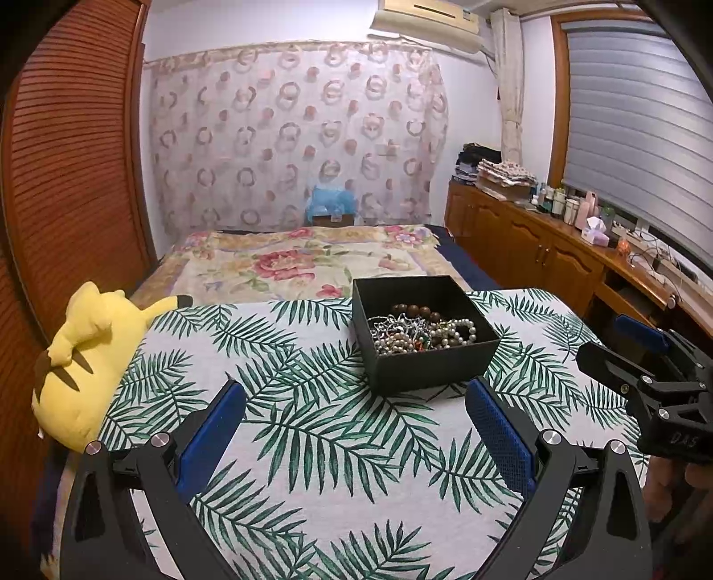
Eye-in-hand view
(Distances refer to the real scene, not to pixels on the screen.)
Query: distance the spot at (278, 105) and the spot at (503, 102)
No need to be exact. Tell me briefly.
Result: I'd say 1.7 m.
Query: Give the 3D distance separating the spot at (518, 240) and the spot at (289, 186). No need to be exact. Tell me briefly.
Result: Around 1.6 m.
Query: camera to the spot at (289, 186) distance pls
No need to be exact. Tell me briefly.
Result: Depth: 1.9 m.
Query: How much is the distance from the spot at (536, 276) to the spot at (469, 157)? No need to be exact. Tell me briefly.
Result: Looks like 1.1 m.
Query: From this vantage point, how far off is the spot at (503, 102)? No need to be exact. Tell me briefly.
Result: The spot at (503, 102) sits about 1.5 m away.
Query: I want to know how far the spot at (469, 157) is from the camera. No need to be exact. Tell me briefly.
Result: That's 1.8 m.
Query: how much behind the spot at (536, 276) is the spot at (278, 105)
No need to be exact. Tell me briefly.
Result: About 0.2 m further away.
